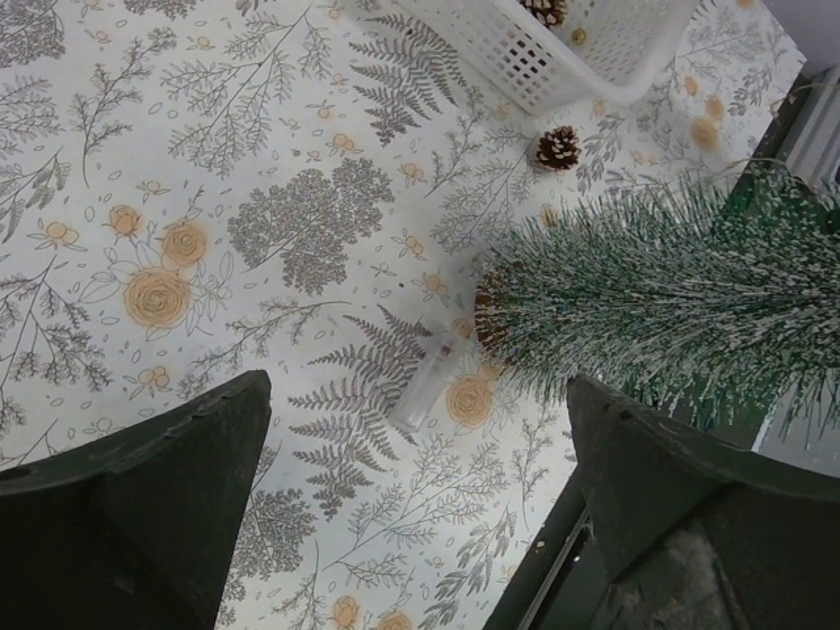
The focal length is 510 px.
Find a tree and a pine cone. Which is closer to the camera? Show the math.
Tree: pixel (698, 292), depth ≈ 21.1 cm
Pine cone: pixel (558, 151), depth ≈ 43.9 cm
Depths: 21.1 < 43.9
Closer to the camera: tree
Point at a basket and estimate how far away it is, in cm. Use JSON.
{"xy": [532, 62], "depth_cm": 39.1}
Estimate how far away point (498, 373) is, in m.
0.419
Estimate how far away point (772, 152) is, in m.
0.600
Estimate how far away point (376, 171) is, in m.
0.405
